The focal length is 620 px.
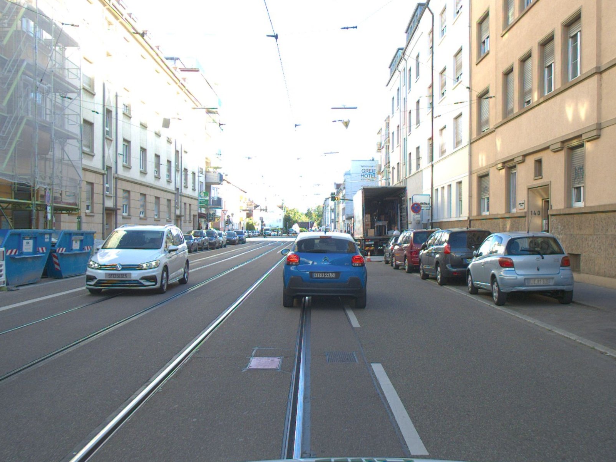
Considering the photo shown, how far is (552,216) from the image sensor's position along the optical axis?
64.0ft

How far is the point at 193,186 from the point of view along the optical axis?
66492 millimetres

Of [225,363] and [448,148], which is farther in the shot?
[448,148]

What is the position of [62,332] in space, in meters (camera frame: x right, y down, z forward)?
(-3.70, 1.46, 9.53)

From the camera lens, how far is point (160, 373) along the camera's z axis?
6757 millimetres

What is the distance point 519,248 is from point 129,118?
3487cm

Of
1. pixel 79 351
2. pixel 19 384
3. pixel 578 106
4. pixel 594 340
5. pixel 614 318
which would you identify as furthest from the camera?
pixel 578 106

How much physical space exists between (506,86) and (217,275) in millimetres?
13164

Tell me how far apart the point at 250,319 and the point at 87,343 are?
9.66 feet

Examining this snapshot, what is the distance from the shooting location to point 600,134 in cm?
1617

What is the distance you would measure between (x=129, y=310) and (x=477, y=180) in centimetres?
2018

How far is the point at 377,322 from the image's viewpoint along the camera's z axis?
34.6 ft

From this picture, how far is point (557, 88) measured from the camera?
1865 centimetres

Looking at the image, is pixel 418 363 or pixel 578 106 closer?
pixel 418 363

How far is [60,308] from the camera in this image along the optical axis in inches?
485

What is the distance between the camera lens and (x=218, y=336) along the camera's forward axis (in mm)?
9022

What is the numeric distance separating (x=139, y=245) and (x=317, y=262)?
7631 mm

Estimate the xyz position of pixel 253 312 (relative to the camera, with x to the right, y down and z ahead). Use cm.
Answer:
(-100, 143, 1152)

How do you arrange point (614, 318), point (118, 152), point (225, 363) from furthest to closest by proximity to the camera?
point (118, 152), point (614, 318), point (225, 363)

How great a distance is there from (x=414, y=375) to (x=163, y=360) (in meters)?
2.94

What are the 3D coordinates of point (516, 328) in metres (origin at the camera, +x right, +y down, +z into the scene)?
(3.31, 1.48, 9.76)

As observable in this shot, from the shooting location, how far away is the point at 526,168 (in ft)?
71.8

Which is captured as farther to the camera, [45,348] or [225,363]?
[45,348]
